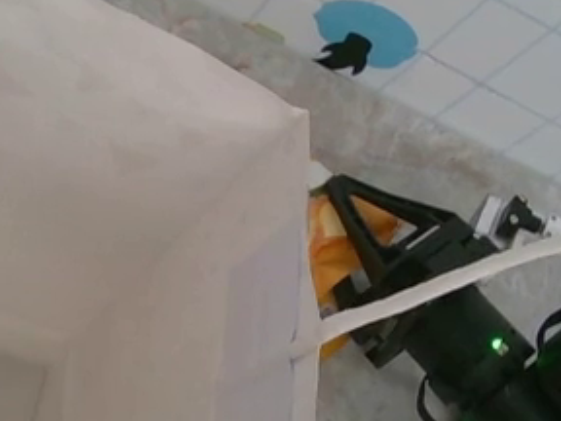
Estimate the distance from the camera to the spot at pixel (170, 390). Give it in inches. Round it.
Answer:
9 inches.
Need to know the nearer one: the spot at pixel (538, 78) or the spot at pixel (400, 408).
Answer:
The spot at pixel (400, 408).
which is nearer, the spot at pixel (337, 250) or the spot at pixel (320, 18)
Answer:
The spot at pixel (337, 250).
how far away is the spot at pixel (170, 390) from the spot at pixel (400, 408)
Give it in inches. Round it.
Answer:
12 inches.
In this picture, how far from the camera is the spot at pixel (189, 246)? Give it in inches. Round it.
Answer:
11 inches.
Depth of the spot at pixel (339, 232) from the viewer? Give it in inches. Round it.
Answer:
19 inches.
